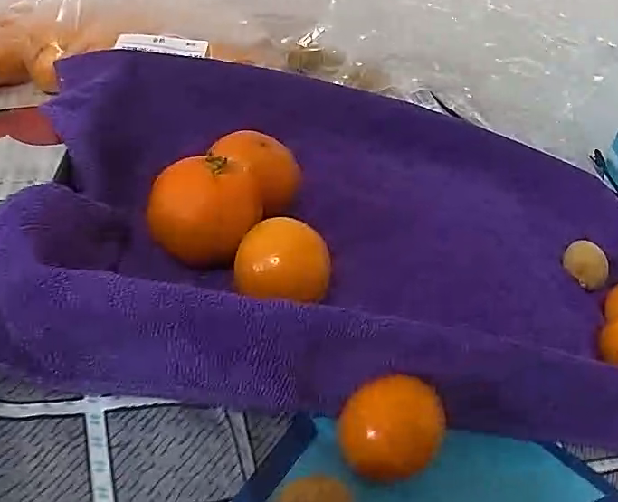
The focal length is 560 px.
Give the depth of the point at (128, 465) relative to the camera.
136 millimeters
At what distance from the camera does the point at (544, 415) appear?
184 millimeters
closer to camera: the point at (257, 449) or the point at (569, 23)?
the point at (257, 449)
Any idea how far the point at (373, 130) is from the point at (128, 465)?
249 millimeters
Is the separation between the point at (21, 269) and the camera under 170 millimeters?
yep
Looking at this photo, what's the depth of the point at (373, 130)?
330 millimeters
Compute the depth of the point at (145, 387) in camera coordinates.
152 millimeters
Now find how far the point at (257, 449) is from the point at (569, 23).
413 millimeters
